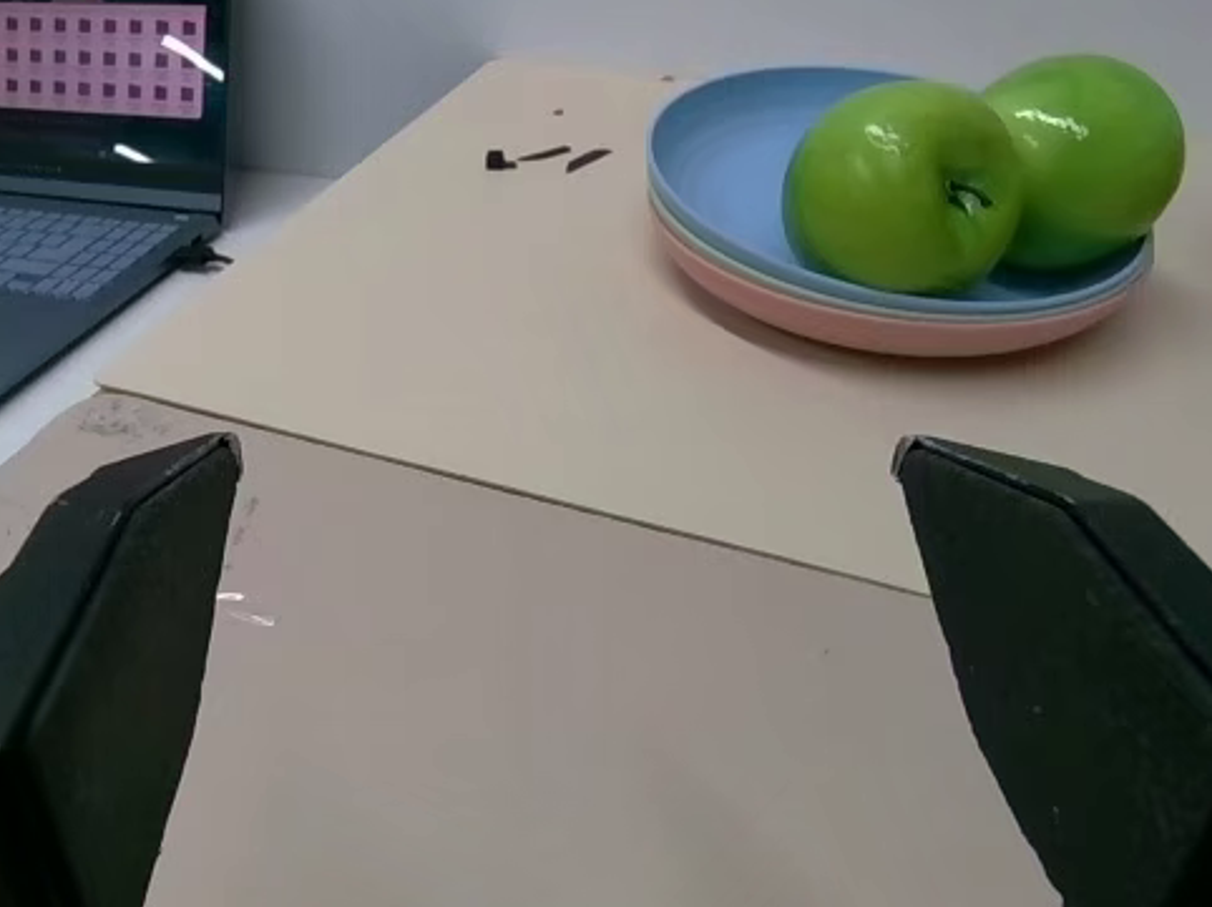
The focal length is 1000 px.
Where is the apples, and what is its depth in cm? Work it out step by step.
Pixel: (976, 174)
Endpoints: (785, 187), (1024, 187)
Size in pixels = 1024 − 785 = 239 px
Physical size ≈ 7.5 cm
Distance = focal length × physical size ÷ size in pixels = 1000 × 7.5 ÷ 239 = 31.4 cm
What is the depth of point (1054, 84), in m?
0.335
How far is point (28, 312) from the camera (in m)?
0.558
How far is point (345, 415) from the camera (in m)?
0.328
